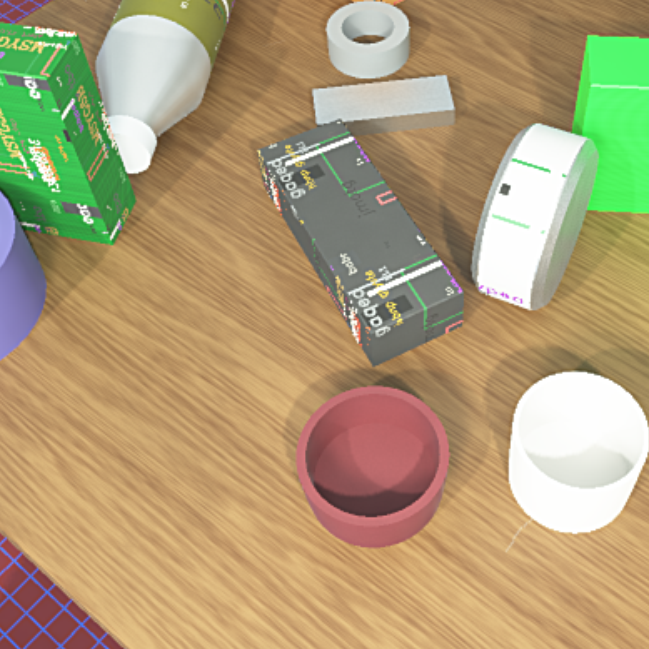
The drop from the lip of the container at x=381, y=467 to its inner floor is 2.3 centimetres.
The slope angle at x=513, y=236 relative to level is 55°.
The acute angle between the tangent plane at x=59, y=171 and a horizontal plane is 90°.
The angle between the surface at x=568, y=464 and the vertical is 90°.
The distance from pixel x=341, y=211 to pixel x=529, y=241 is 10.7 centimetres.
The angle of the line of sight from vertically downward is 34°.
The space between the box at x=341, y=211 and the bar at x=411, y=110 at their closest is 1.5 centimetres.
